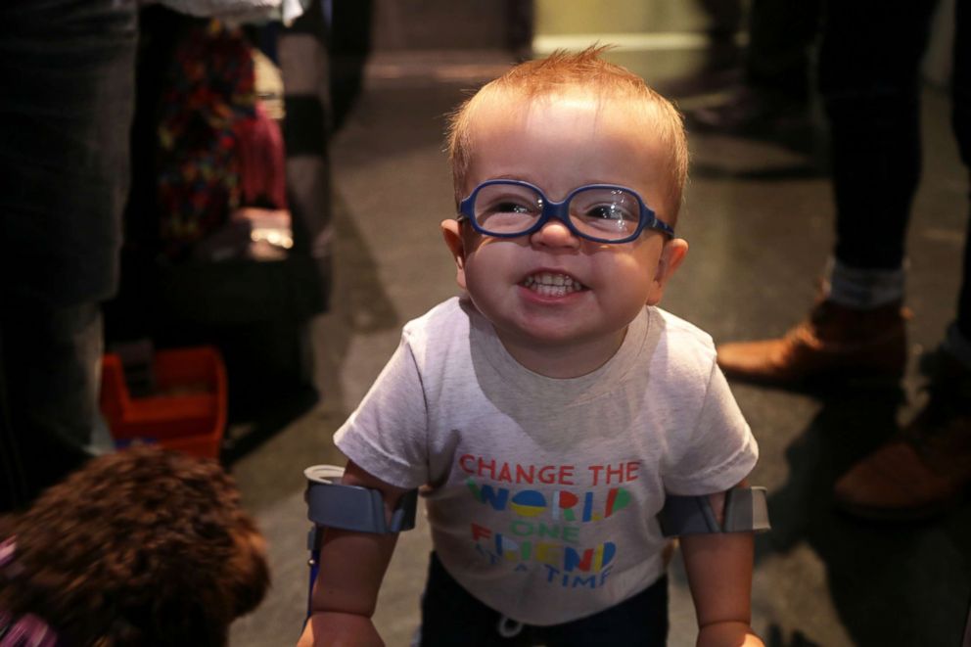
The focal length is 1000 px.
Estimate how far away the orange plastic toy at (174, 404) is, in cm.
158.7
